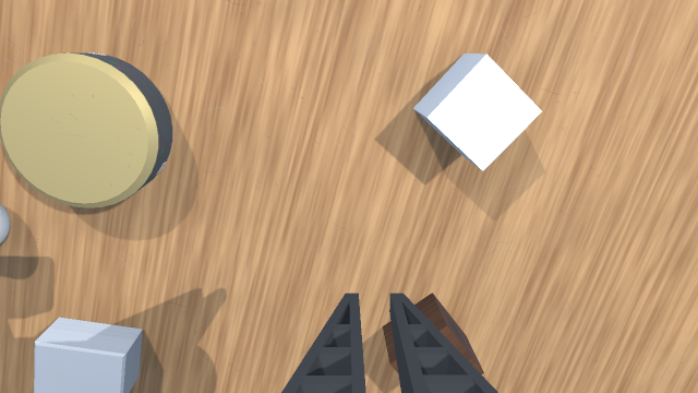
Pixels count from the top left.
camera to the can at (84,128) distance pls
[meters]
I'd say 0.261 m.
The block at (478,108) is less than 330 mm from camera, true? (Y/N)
Y
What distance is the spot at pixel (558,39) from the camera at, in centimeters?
That's 29.2 cm.
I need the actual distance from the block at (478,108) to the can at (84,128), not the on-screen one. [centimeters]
It comes to 21.1 cm.
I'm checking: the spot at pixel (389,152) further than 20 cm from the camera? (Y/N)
Y
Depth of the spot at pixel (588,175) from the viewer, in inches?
Around 12.5 in.
